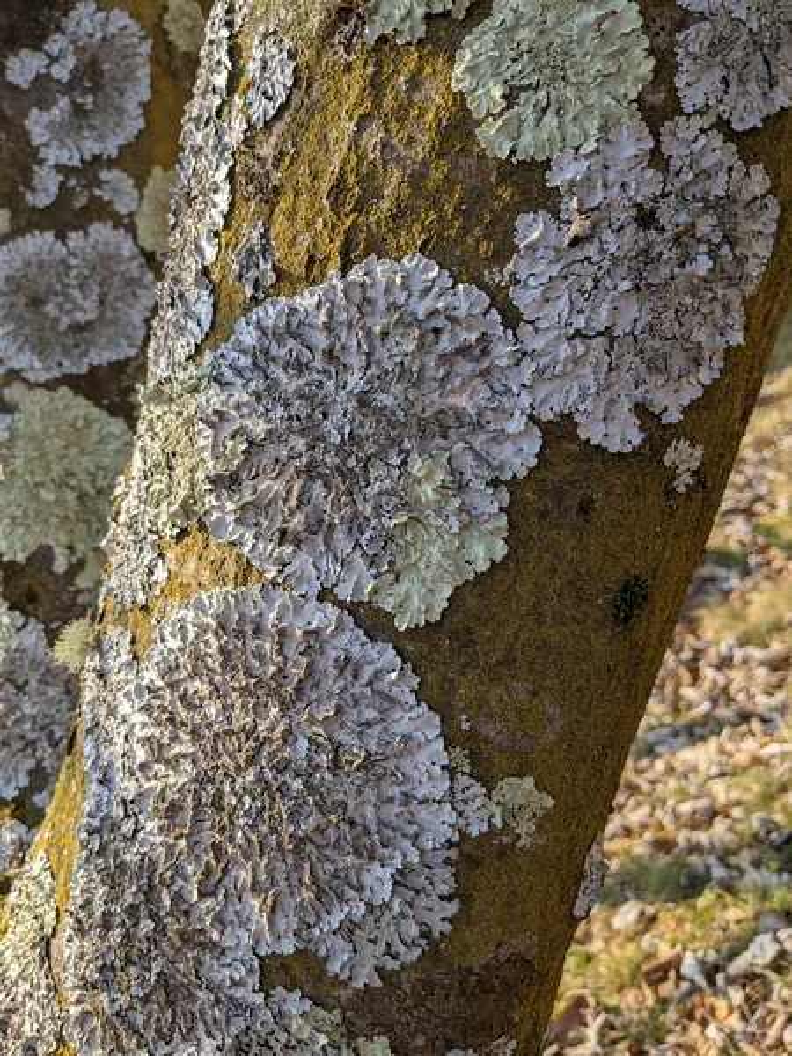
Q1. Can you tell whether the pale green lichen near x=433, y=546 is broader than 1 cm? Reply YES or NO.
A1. YES

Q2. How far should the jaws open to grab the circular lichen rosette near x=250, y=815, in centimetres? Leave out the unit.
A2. 10.6

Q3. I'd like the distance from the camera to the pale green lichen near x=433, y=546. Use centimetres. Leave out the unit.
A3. 38.1

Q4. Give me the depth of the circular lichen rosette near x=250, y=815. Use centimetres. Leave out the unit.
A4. 38.7

